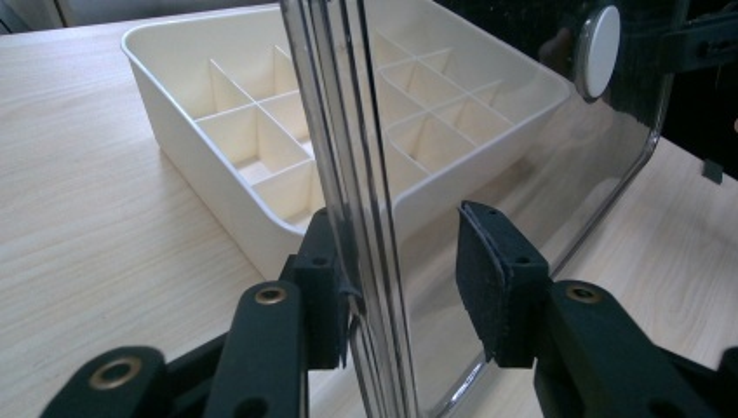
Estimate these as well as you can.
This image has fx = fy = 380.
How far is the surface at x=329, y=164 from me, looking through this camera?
7.1 centimeters

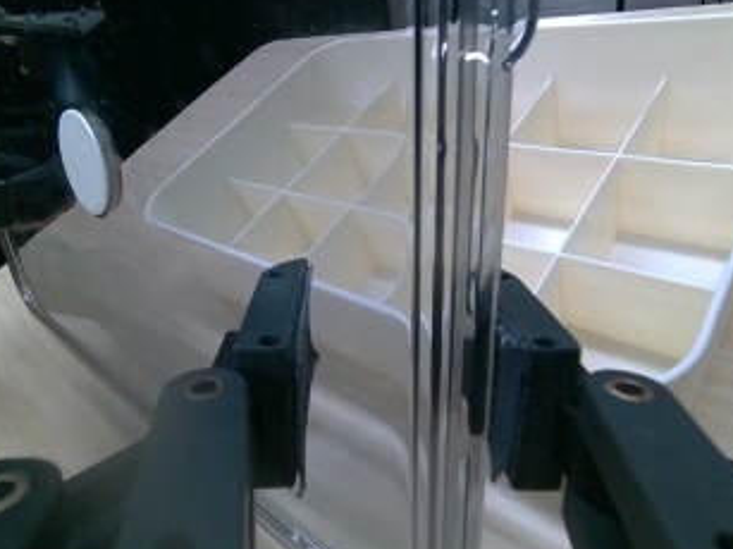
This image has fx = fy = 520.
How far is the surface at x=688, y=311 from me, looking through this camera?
19.3 centimeters

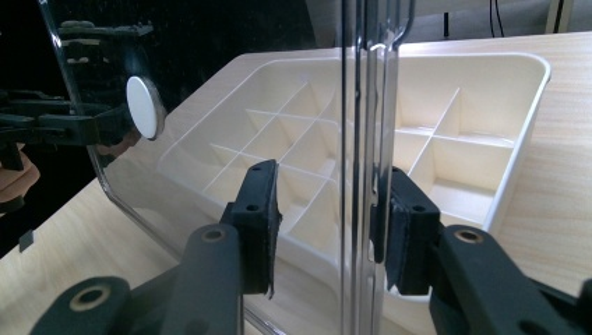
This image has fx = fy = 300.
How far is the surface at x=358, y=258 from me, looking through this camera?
8.2 centimeters

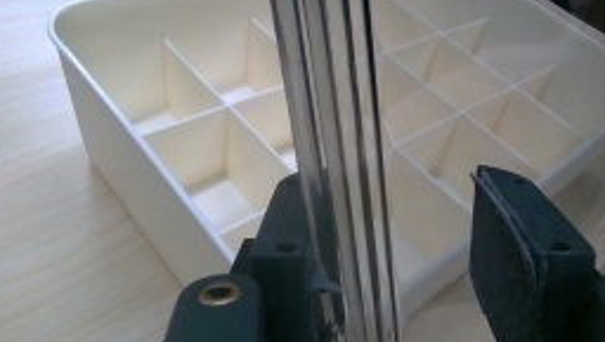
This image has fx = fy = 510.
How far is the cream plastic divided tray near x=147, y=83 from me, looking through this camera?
29.2 centimeters

